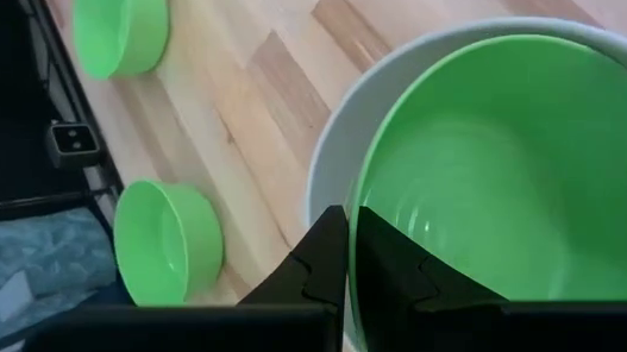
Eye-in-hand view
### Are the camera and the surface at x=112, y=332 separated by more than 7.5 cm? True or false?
False.

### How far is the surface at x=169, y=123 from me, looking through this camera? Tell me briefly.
It's 37.7 cm away.

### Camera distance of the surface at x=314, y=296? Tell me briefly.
Maybe 6.1 cm.

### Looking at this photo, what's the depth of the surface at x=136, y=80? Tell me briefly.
Somewhere near 40.9 cm.

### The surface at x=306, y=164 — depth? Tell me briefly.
That's 27.3 cm.

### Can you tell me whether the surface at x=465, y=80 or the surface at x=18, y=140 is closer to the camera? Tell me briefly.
the surface at x=465, y=80

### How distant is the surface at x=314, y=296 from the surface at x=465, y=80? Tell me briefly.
approx 8.7 cm

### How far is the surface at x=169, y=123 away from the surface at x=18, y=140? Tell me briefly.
Roughly 264.8 cm.

